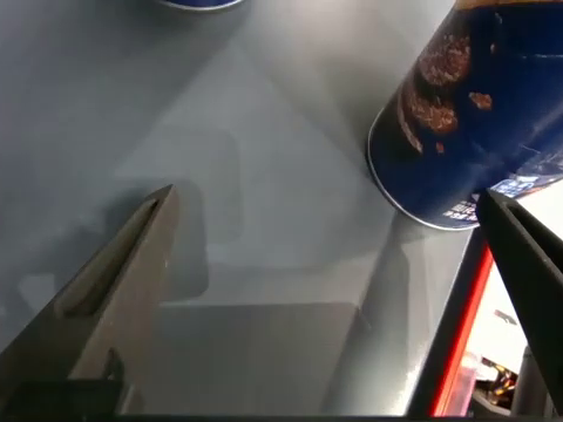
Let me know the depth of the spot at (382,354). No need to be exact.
13 centimeters
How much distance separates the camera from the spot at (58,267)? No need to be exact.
13 centimeters
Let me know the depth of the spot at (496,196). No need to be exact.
11 centimeters
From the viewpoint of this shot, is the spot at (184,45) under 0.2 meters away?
Yes
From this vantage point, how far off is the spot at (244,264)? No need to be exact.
13 centimeters
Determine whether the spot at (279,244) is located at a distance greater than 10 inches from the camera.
No
